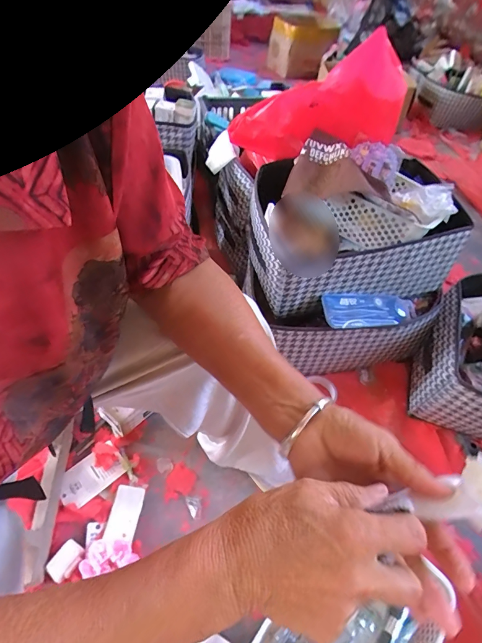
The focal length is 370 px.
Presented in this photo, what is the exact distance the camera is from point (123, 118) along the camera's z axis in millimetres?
226

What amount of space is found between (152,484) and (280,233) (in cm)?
52.4

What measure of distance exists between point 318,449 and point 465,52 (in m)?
2.611

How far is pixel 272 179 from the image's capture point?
2.438 ft

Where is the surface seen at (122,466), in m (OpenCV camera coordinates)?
(-0.227, 0.277, 0.715)

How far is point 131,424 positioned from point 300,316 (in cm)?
41.5

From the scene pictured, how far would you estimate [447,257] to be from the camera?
2.503ft

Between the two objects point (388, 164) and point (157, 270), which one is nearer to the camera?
point (157, 270)

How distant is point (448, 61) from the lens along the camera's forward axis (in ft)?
5.955

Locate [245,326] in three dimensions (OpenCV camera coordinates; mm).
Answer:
(4, 4, 333)

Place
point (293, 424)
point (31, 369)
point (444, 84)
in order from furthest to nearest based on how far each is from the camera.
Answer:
point (444, 84) > point (293, 424) > point (31, 369)

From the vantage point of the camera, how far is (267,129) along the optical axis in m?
0.744

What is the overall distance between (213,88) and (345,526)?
5.633 feet

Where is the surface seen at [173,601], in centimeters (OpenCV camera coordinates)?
(-3.5, 14.8, 19.7)

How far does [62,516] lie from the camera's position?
2.148ft

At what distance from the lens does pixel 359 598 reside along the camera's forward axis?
0.199 meters

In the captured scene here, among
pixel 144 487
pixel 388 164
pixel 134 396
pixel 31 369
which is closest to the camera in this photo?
pixel 31 369

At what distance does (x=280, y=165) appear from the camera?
29.52 inches

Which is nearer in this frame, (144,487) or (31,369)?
(31,369)

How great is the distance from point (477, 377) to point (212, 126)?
97.0 centimetres

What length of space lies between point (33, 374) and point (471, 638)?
77.4 cm

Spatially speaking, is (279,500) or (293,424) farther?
(293,424)

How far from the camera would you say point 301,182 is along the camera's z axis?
717 mm
